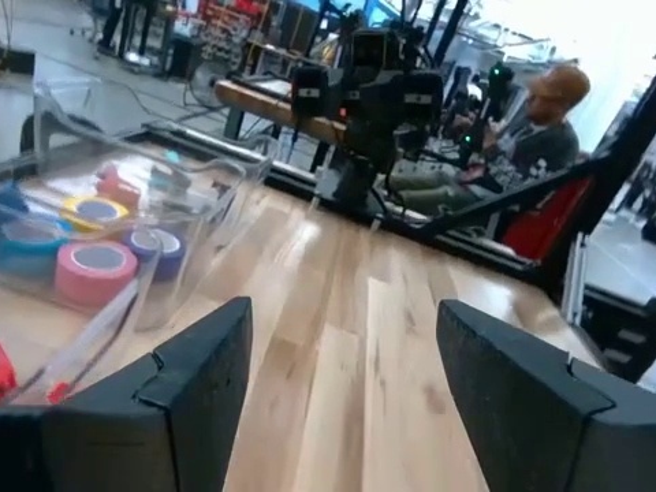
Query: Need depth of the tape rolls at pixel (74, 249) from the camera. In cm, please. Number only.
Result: 35.3
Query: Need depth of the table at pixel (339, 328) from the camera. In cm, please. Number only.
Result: 44.3
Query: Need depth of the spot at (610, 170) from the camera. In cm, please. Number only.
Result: 71.8
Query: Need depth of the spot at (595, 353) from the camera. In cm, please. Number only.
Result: 62.0
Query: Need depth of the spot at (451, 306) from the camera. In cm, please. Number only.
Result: 10.2
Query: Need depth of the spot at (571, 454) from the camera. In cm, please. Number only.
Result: 6.3
